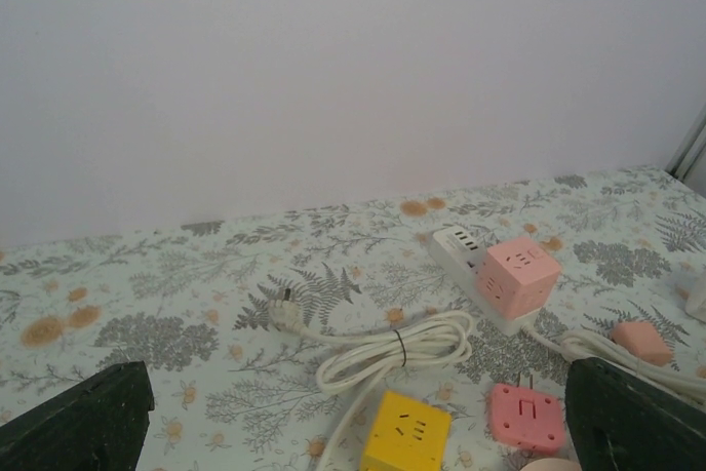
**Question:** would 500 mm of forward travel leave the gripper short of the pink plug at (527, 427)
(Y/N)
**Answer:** N.

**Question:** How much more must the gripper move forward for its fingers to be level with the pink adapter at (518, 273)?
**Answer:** 322 mm.

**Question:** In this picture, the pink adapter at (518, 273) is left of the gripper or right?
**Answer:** Right.

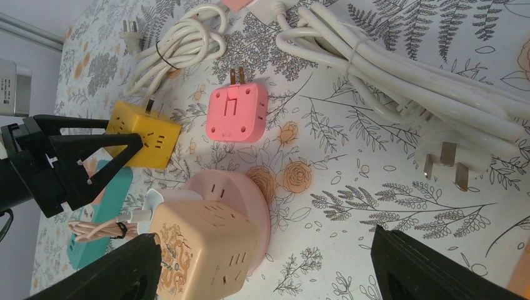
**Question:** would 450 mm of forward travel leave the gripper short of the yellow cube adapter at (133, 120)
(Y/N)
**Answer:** N.

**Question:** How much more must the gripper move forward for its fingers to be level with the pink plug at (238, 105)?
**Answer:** 175 mm.

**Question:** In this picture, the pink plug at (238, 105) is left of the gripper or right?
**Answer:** Left.

